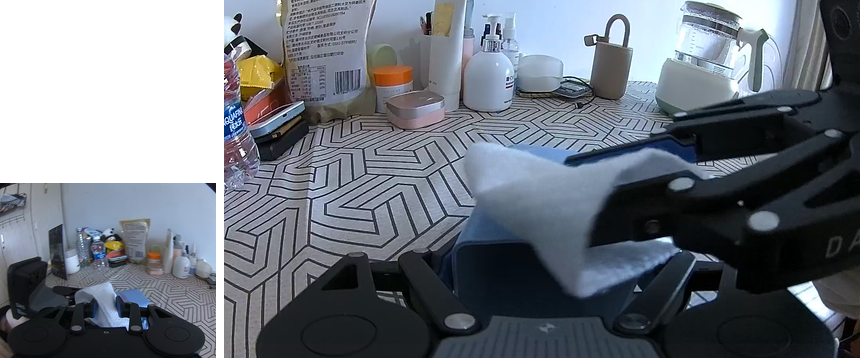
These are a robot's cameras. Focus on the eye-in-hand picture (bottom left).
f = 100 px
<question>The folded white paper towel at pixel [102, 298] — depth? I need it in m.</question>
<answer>The depth is 0.130 m.</answer>
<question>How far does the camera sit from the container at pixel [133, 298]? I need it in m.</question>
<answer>Roughly 0.178 m from the viewpoint.</answer>
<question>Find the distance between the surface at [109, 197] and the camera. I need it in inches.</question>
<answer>The surface at [109, 197] sits about 20.8 in away.</answer>
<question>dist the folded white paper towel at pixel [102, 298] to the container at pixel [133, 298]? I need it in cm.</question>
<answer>About 7.5 cm apart.</answer>
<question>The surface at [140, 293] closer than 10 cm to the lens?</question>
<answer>No.</answer>
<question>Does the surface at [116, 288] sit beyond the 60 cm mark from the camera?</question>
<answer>No.</answer>
